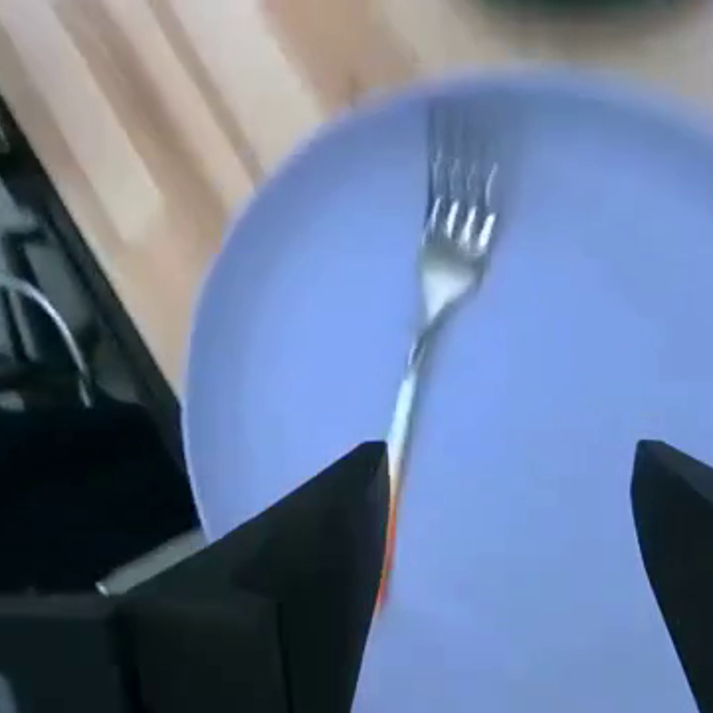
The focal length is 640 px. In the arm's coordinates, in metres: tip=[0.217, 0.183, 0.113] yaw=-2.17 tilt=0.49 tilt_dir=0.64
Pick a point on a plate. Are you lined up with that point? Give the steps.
Plate: at (662, 298)
Spot straight below the gripper: (648, 351)
Error right in the image ≈ 0.004 m
Error up in the image ≈ 0.019 m
Image right, in the arm's axes = (cos(yaw), sin(yaw)) = (cos(-2.17), sin(-2.17)) = (-0.564, -0.826)
Image up, in the arm's axes = (-sin(yaw), cos(yaw)) = (0.826, -0.564)
Move = error right × image right + error up × image up = 0.004 × (-0.564, -0.826) + 0.019 × (0.826, -0.564) = (0.013, -0.014) m
Target = tip + move = (0.217, 0.183) + (0.013, -0.014) = (0.230, 0.169) m
Distance to move = √(0.013² + (-0.014)²) = 0.019 m
Lined up (within 0.02 m)? 0.019 < 0.02, so yes
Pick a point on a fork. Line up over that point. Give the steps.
Fork: at (448, 236)
Spot straight below the gripper: (648, 351)
Error right in the image ≈ -0.072 m
Error up in the image ≈ 0.038 m
Image right, in the arm's axes = (cos(yaw), sin(yaw)) = (cos(-2.17), sin(-2.17)) = (-0.564, -0.826)
Image up, in the arm's axes = (-sin(yaw), cos(yaw)) = (0.826, -0.564)
Move = error right × image right + error up × image up = -0.072 × (-0.564, -0.826) + 0.038 × (0.826, -0.564) = (0.072, 0.038) m
Target = tip + move = (0.217, 0.183) + (0.072, 0.038) = (0.289, 0.221) m
Distance to move = √(0.072² + 0.038²) = 0.081 m
Lined up before moving (within 0.02 m)? 0.081 ≥ 0.02, so no
